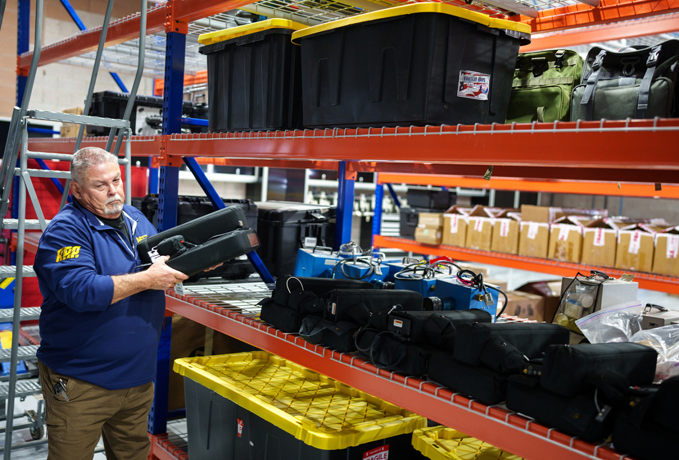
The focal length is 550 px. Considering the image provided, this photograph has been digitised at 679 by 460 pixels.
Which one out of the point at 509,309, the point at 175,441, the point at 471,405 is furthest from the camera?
the point at 509,309

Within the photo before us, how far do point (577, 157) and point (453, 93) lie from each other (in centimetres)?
55

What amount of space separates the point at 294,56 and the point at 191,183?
5846 mm

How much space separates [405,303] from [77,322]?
1.29m

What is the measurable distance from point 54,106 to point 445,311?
22.9ft

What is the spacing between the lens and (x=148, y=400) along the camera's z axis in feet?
8.07

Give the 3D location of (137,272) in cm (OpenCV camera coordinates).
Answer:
(-84, 17, 228)

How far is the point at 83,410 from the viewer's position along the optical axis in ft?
7.25

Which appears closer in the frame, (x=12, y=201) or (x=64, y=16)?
(x=12, y=201)

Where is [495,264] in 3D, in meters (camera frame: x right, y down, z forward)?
(1.45, 0.32, 5.12)

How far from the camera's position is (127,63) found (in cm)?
573

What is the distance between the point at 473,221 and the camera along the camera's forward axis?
5.38 m

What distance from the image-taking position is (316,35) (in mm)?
2146

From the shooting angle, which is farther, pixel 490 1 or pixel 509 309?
pixel 509 309

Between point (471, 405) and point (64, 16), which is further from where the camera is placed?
point (64, 16)

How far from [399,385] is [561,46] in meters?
3.57

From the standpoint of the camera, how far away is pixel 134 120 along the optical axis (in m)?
4.44

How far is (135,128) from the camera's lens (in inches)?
174

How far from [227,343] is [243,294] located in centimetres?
62

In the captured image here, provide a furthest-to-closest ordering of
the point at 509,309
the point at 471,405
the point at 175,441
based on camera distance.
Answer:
the point at 509,309
the point at 175,441
the point at 471,405

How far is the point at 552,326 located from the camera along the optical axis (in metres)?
1.75

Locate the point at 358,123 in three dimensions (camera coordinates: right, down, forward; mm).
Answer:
(68, -385, 1987)

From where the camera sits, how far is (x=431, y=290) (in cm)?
236
